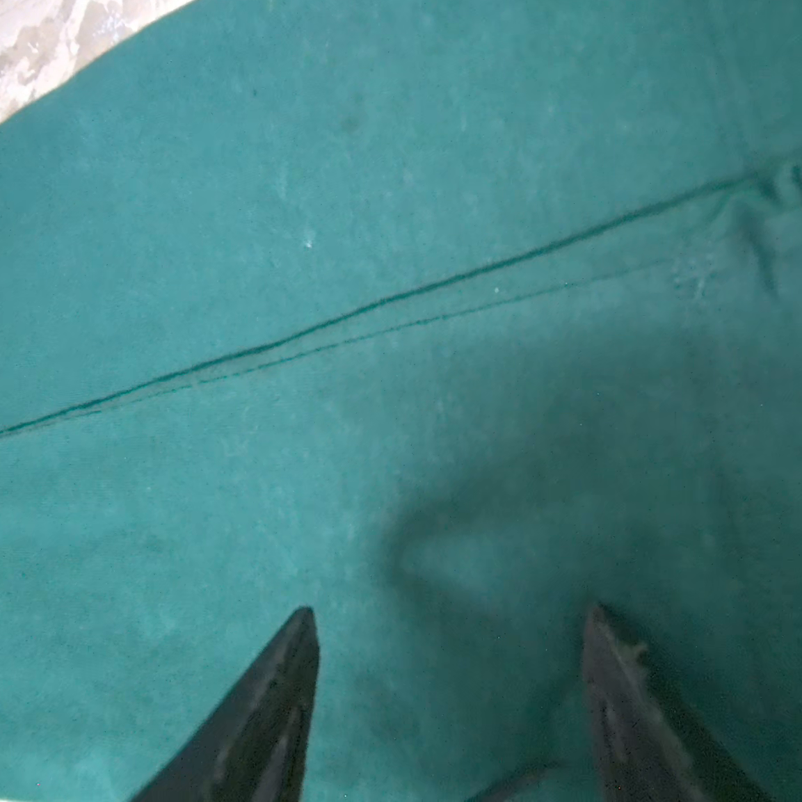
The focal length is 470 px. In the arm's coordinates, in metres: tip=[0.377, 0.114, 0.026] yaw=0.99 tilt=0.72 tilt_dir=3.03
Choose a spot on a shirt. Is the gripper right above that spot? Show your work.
Shirt: pixel (369, 257)
Spot straight below the gripper: (469, 624)
Gap right in the image ≈ -0.023 m
Gap up in the image ≈ 0.083 m
Image right, in the arm's axes = (cos(yaw), sin(yaw)) = (cos(0.99), sin(0.99)) = (0.549, 0.836)
Image up, in the arm's axes = (-sin(yaw), cos(yaw)) = (-0.836, 0.549)
Move = gap right × image right + gap up × image up = -0.023 × (0.549, 0.836) + 0.083 × (-0.836, 0.549) = (-0.082, 0.026) m
New position = tip + move = (0.377, 0.114) + (-0.082, 0.026) = (0.295, 0.140) m
Distance to move = √((-0.082)² + 0.026²) = 0.086 m
Lined up (within 0.02 m)? 0.086 ≥ 0.02, so no
